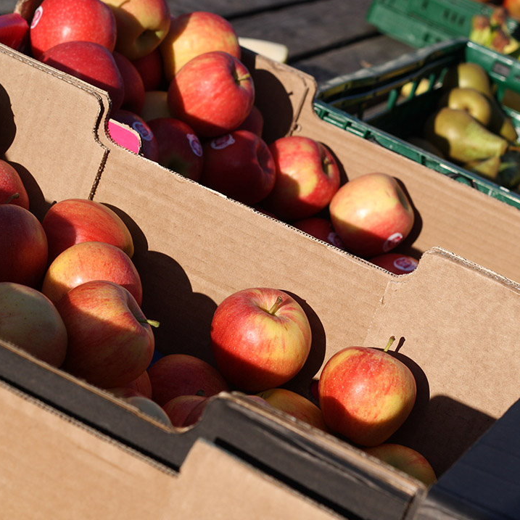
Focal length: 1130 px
(1) Less than 120 cm between the lens and the surface at x=115, y=368? Write 1 for yes and 0 for no.
Solution: 1
(2) Less than 200 cm between the lens and the pear at x=463, y=136? Write 1 for yes and 0 for no.
Solution: 1
(3) Less than 30 cm between the lens and the surface at x=84, y=257? Write 1 for yes and 0 for no.
Solution: 0
(4) Less than 110 cm between the lens and the apple at x=365, y=394? Write 1 for yes and 0 for no.
Solution: 1
(5) Less than 50 cm between the lens and the surface at x=157, y=218? Write 1 for yes and 0 for no.
Solution: 0
